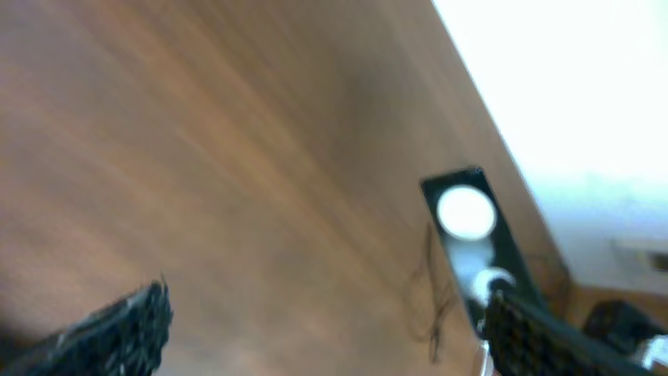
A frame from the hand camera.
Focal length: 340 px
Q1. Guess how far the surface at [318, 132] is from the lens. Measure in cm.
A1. Around 43.6cm

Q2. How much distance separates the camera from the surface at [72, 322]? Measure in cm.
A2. Around 27.5cm

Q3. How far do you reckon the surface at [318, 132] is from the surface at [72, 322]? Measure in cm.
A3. Around 31.1cm

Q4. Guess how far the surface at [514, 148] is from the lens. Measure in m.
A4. Around 0.784m

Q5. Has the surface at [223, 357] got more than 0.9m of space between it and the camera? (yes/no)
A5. No

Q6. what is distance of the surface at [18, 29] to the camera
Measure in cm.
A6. Around 26.1cm

